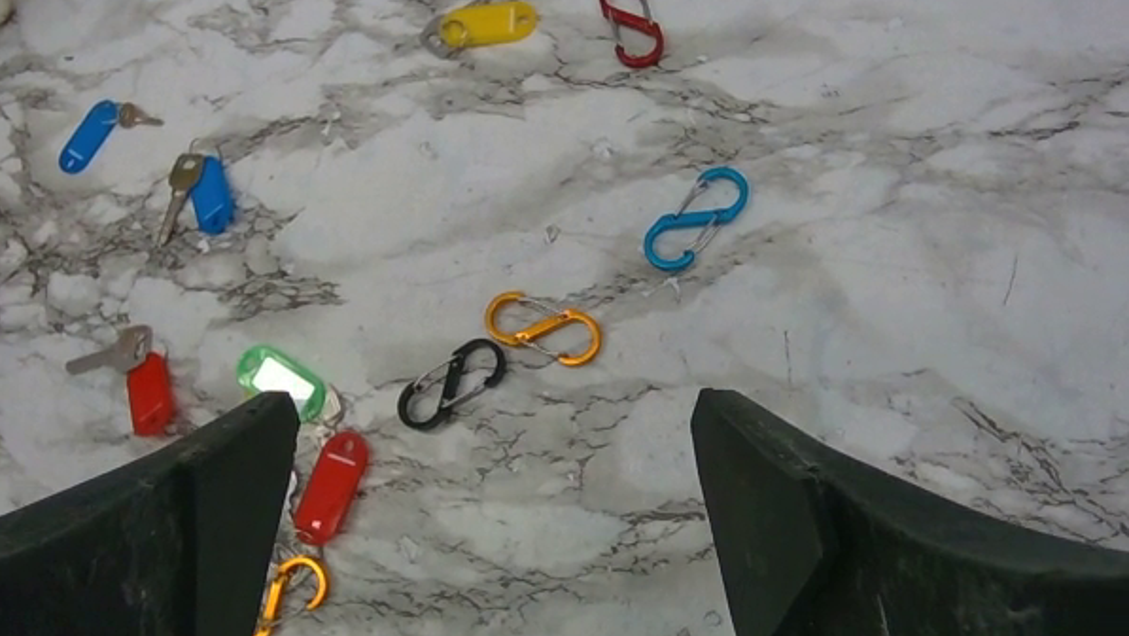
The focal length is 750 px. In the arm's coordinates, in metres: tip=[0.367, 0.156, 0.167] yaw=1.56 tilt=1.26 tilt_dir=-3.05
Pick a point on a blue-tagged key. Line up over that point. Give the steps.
Blue-tagged key: pixel (210, 194)
Where the gripper would land: (620, 493)
Gap right in the image ≈ -0.203 m
Gap up in the image ≈ 0.158 m
Image right, in the arm's axes = (cos(yaw), sin(yaw)) = (cos(1.56), sin(1.56)) = (0.011, 1.000)
Image up, in the arm's axes = (-sin(yaw), cos(yaw)) = (-1.000, 0.011)
Move = gap right × image right + gap up × image up = -0.203 × (0.011, 1.000) + 0.158 × (-1.000, 0.011) = (-0.160, -0.201) m
Target = tip + move = (0.367, 0.156) + (-0.160, -0.201) = (0.207, -0.045) m
Length of the move = √((-0.160)² + (-0.201)²) = 0.257 m
Lined up before moving (within 0.02 m)? 0.257 ≥ 0.02, so no
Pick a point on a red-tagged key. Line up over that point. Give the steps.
Red-tagged key: pixel (341, 464)
Where the gripper would land: (620, 493)
Gap right in the image ≈ -0.118 m
Gap up in the image ≈ 0.017 m
Image right, in the arm's axes = (cos(yaw), sin(yaw)) = (cos(1.56), sin(1.56)) = (0.011, 1.000)
Image up, in the arm's axes = (-sin(yaw), cos(yaw)) = (-1.000, 0.011)
Move = gap right × image right + gap up × image up = -0.118 × (0.011, 1.000) + 0.017 × (-1.000, 0.011) = (-0.018, -0.118) m
Target = tip + move = (0.367, 0.156) + (-0.018, -0.118) = (0.349, 0.038) m
Length of the move = √((-0.018)² + (-0.118)²) = 0.119 m
Lined up before moving (within 0.02 m)? 0.119 ≥ 0.02, so no
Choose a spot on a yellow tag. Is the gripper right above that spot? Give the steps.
Yellow tag: pixel (492, 23)
Where the gripper would land: (620, 493)
Gap right in the image ≈ -0.049 m
Gap up in the image ≈ 0.227 m
Image right, in the arm's axes = (cos(yaw), sin(yaw)) = (cos(1.56), sin(1.56)) = (0.011, 1.000)
Image up, in the arm's axes = (-sin(yaw), cos(yaw)) = (-1.000, 0.011)
Move = gap right × image right + gap up × image up = -0.049 × (0.011, 1.000) + 0.227 × (-1.000, 0.011) = (-0.228, -0.047) m
Target = tip + move = (0.367, 0.156) + (-0.228, -0.047) = (0.139, 0.109) m
Length of the move = √((-0.228)² + (-0.047)²) = 0.233 m
Lined up (within 0.02 m)? 0.233 ≥ 0.02, so no
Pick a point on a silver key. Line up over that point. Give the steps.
Silver key: pixel (127, 354)
Where the gripper would land: (620, 493)
Gap right in the image ≈ -0.244 m
Gap up in the image ≈ 0.077 m
Image right, in the arm's axes = (cos(yaw), sin(yaw)) = (cos(1.56), sin(1.56)) = (0.011, 1.000)
Image up, in the arm's axes = (-sin(yaw), cos(yaw)) = (-1.000, 0.011)
Move = gap right × image right + gap up × image up = -0.244 × (0.011, 1.000) + 0.077 × (-1.000, 0.011) = (-0.080, -0.243) m
Target = tip + move = (0.367, 0.156) + (-0.080, -0.243) = (0.287, -0.087) m
Length of the move = √((-0.080)² + (-0.243)²) = 0.256 m
Lined up before moving (within 0.02 m)? 0.256 ≥ 0.02, so no
